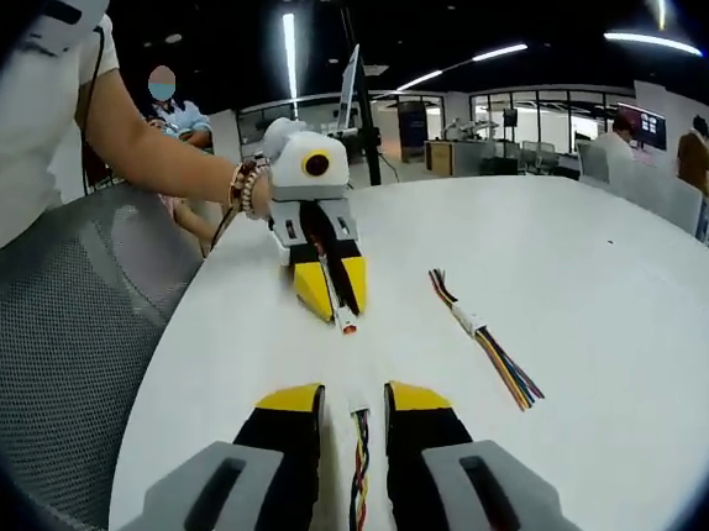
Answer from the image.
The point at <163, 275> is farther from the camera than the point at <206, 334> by 60mm.
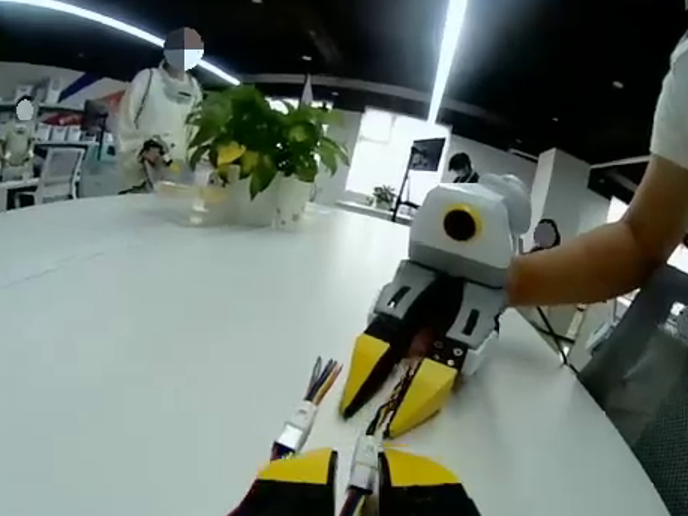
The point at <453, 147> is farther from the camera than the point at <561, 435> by 4905mm.
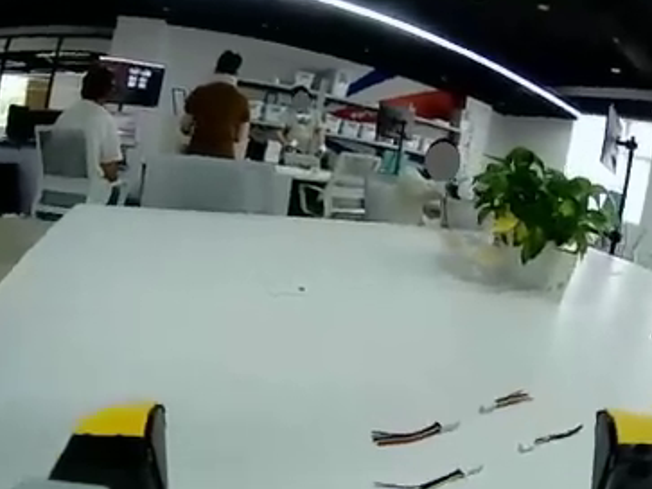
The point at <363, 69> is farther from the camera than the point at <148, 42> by 1371mm.
